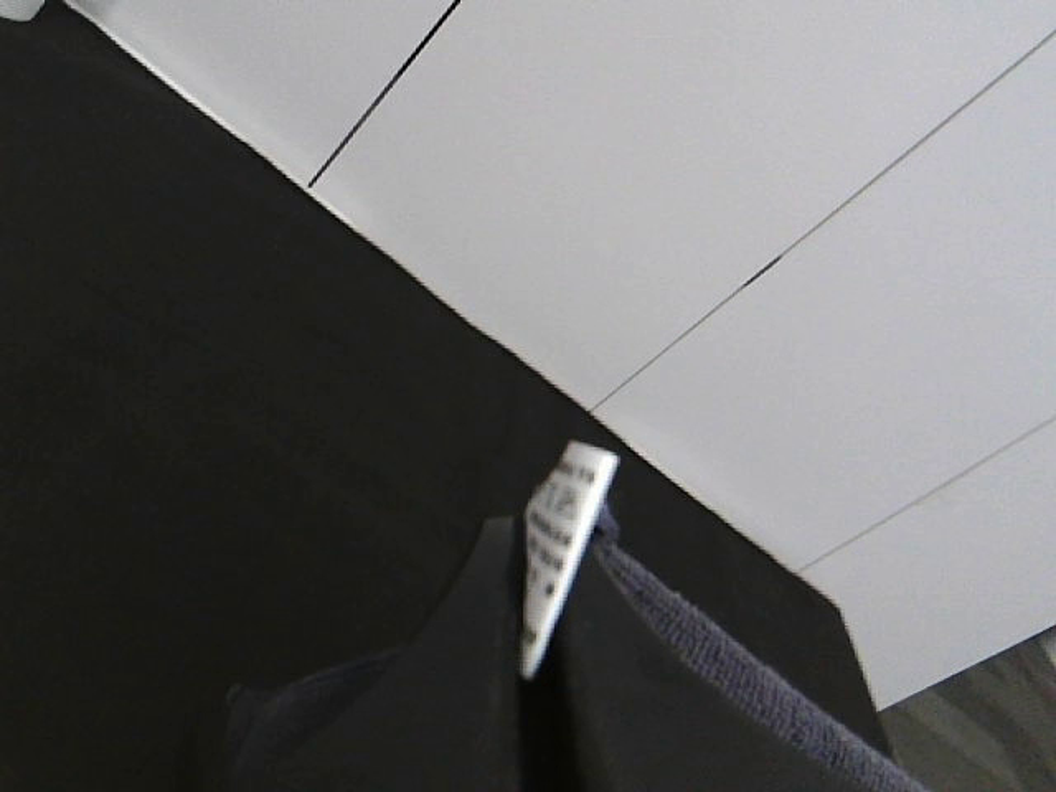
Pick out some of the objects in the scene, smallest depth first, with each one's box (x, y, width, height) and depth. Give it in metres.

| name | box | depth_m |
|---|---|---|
| white cabinet | [71, 0, 378, 185] | 0.766 |
| white cabinet | [317, 0, 739, 406] | 0.803 |
| white cabinet | [599, 43, 457, 526] | 0.878 |
| white cabinet | [805, 422, 251, 284] | 1.062 |

